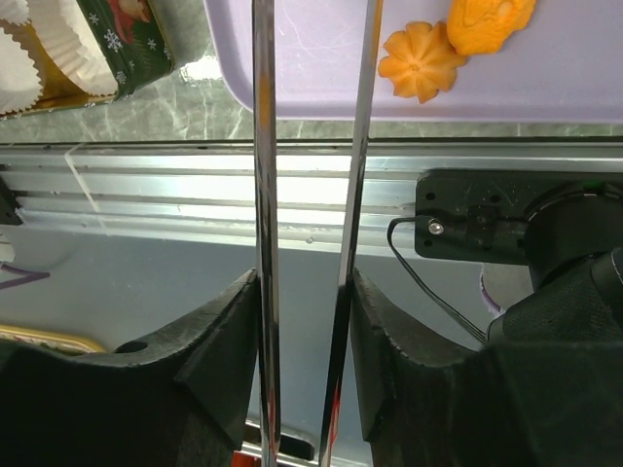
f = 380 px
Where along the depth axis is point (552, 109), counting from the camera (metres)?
0.212 metres
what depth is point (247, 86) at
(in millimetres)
252 millimetres
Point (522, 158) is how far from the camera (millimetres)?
231 millimetres
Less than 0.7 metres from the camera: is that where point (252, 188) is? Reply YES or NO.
YES
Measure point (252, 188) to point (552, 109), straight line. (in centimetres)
20.8 centimetres
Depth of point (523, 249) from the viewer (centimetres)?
25.5 centimetres
